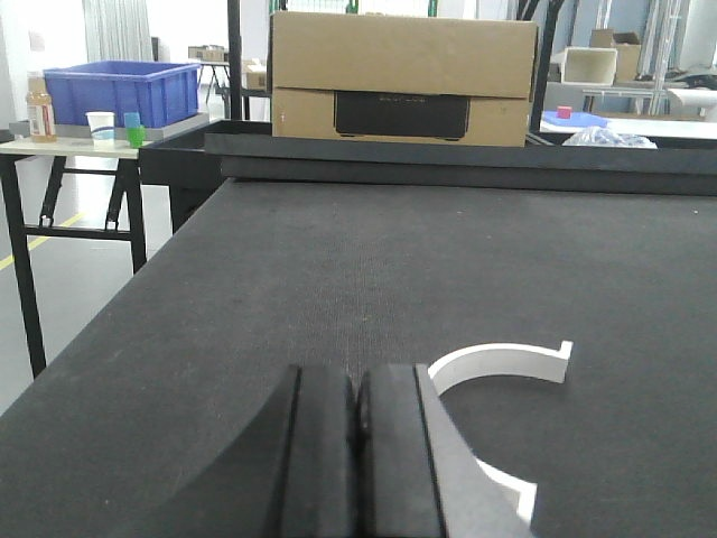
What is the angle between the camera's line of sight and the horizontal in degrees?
22
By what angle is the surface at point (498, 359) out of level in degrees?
89
